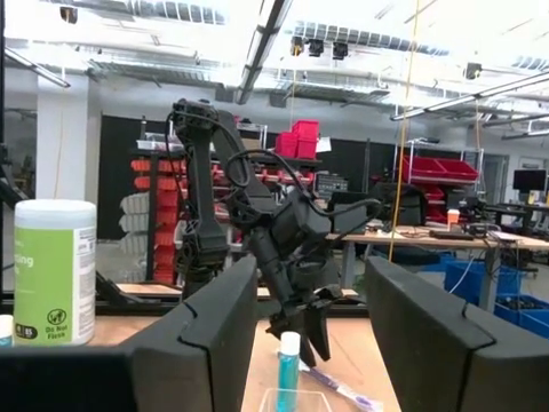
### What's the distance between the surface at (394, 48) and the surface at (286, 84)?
4.9 ft

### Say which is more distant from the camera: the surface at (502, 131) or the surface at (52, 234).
the surface at (502, 131)

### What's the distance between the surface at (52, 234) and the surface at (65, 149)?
16.5 ft

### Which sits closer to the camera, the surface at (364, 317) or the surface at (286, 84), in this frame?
the surface at (364, 317)

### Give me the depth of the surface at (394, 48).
13.4 ft

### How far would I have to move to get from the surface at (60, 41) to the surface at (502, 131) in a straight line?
19.5 ft

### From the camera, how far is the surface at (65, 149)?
15.8 ft

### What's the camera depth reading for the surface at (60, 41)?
14.0 ft

